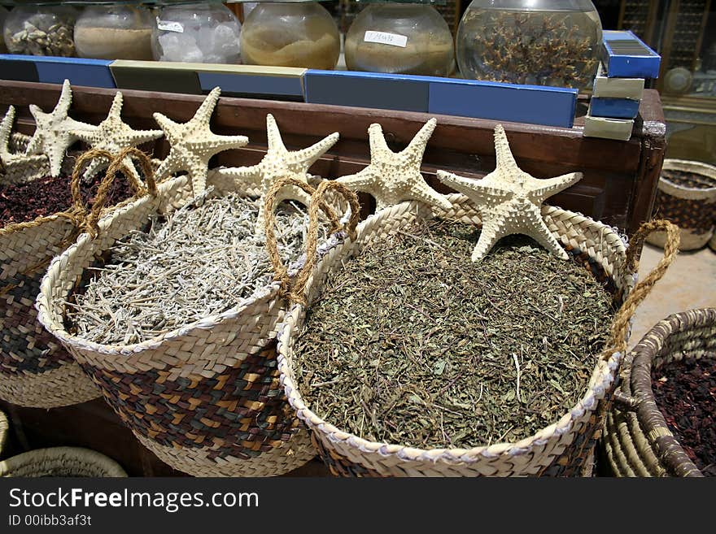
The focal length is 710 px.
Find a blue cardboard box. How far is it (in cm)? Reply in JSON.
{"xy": [443, 97], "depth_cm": 105.8}
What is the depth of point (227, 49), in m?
1.273
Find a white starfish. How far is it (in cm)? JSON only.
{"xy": [509, 201], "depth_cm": 98.4}
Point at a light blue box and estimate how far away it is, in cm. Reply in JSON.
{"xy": [628, 56], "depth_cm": 90.6}
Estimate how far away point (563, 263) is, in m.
0.977
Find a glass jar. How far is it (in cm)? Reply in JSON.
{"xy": [114, 32], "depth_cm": 133.9}
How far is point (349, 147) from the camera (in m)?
1.147
